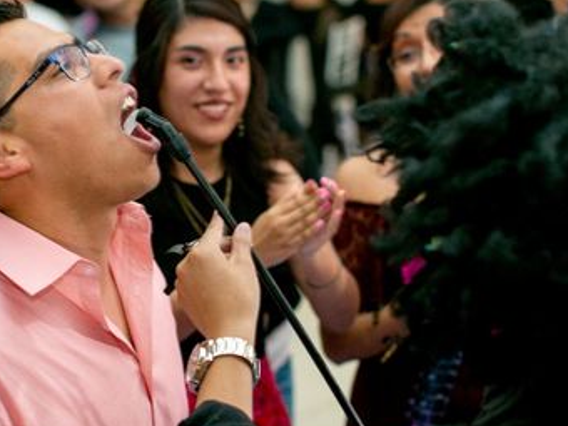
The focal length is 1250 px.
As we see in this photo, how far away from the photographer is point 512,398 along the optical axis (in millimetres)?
1080

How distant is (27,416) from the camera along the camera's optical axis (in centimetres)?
133

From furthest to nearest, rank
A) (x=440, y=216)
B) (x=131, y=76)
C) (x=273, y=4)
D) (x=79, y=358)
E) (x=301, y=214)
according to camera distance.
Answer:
(x=273, y=4)
(x=131, y=76)
(x=301, y=214)
(x=79, y=358)
(x=440, y=216)

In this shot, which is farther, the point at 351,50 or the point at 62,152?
the point at 351,50

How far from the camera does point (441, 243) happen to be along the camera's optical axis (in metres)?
1.04

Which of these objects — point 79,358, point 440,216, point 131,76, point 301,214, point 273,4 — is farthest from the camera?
point 273,4

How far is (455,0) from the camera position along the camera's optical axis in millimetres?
1230

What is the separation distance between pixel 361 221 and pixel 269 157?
228 millimetres

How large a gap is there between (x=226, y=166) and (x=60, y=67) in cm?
94

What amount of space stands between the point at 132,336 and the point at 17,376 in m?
0.25

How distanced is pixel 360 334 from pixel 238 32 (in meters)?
0.62

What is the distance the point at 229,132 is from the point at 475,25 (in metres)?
1.23

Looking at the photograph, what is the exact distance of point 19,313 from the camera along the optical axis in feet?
4.58

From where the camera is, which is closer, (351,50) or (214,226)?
(214,226)

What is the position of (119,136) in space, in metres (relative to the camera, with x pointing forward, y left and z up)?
(1.51, 0.20, 0.09)

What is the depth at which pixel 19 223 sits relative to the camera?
59.3 inches

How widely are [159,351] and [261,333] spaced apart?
717 millimetres

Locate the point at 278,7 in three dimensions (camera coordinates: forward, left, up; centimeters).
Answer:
(852, 4, 138)

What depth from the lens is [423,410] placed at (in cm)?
210

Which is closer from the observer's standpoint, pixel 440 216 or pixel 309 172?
pixel 440 216

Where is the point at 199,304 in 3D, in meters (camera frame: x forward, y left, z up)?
(1.38, 0.09, -0.10)

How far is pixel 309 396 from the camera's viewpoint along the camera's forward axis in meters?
4.72

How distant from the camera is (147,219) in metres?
1.73
